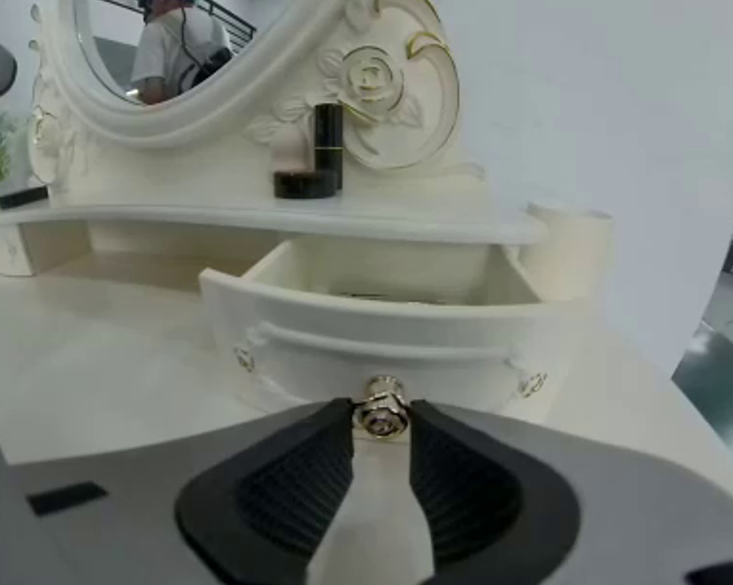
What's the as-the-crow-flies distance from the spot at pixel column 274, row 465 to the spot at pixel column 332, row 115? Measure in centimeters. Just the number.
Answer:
24.1
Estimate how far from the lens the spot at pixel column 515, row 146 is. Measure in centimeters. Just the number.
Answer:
25.7
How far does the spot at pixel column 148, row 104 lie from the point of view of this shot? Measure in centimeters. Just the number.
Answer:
26.7
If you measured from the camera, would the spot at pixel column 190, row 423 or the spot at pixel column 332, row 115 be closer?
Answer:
spot at pixel column 190, row 423
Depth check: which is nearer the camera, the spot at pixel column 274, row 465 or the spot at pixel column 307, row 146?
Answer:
spot at pixel column 274, row 465
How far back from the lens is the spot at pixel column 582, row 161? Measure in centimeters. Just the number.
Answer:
25.8
